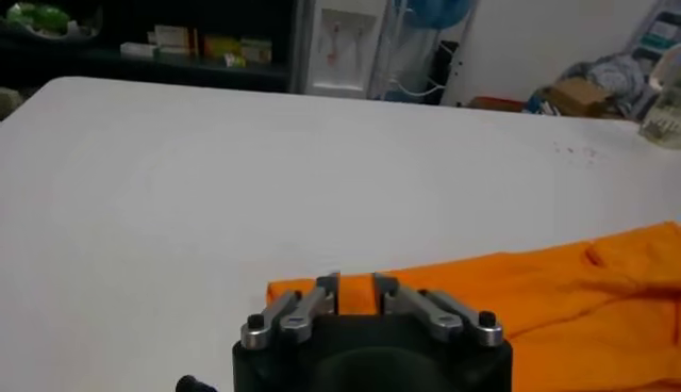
How far away from the viewer does the orange cloth @ (554,288) sit, in metres? A rough figure will do. Just the number.
0.34
Estimate the camera's range to the spot at pixel (448,30). Answer in metres. A rough figure will do. Just the number.
1.90
Nearer to camera: the spot at pixel (185,124), or the spot at pixel (402,105)?
spot at pixel (185,124)
Looking at this photo, is the spot at pixel (369,233) or the spot at pixel (158,296) farther from where the picture was taken?
spot at pixel (369,233)
Not the pixel distance, the real one: how far is the spot at pixel (298,263) from the orange cloth @ (554,288), in metres? A rough figure will do. Just the number.
0.25
